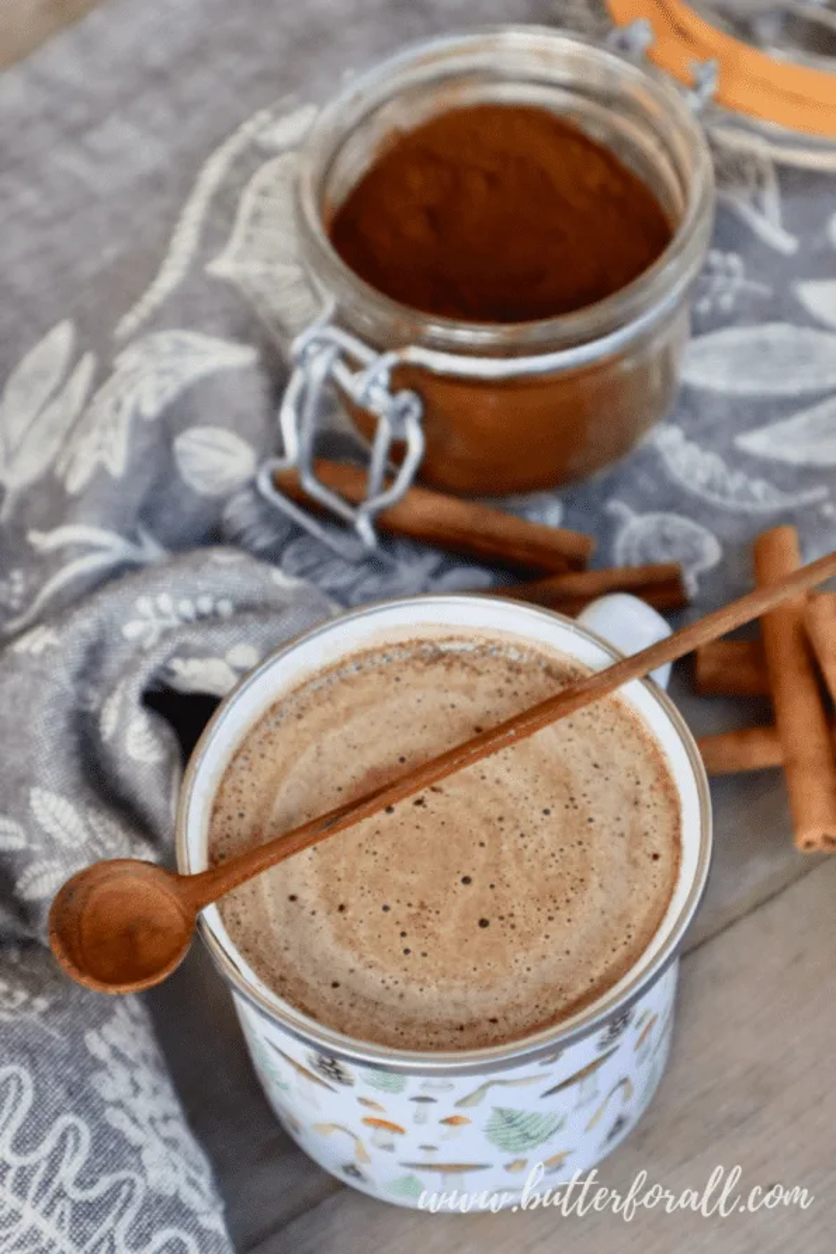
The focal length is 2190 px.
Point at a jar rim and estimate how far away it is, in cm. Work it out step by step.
Position in the image: (517, 333)
Edges: (298, 176), (706, 240)
Apparent span = sqrt((706 - 298)^2 + (240 - 176)^2) = 413 px
True span: about 8.0 cm
Distance = focal length * true span / apparent span = 2190 * 8.0 / 413 = 42.4 cm
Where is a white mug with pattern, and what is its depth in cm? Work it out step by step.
Position in the image: (493, 1084)
Edges: (447, 1206), (468, 596)
Apparent span = sqrt((468 - 447)^2 + (1206 - 596)^2) = 610 px
True span: about 10.0 cm
Distance = focal length * true span / apparent span = 2190 * 10.0 / 610 = 35.9 cm
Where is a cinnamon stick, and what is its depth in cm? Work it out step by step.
Position in the image: (457, 523)
Edges: (274, 475), (586, 559)
Apparent span = sqrt((586 - 274)^2 + (559 - 475)^2) = 323 px
True span: about 6.5 cm
Distance = focal length * true span / apparent span = 2190 * 6.5 / 323 = 44.1 cm
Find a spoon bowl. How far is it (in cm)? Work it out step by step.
Position in the image: (121, 926)
Edges: (49, 942), (193, 907)
Apparent span = sqrt((193 - 49)^2 + (942 - 907)^2) = 148 px
True span: about 2.4 cm
Distance = focal length * true span / apparent span = 2190 * 2.4 / 148 = 35.5 cm
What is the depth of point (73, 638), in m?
0.420
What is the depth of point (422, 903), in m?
0.359
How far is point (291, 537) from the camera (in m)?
0.453
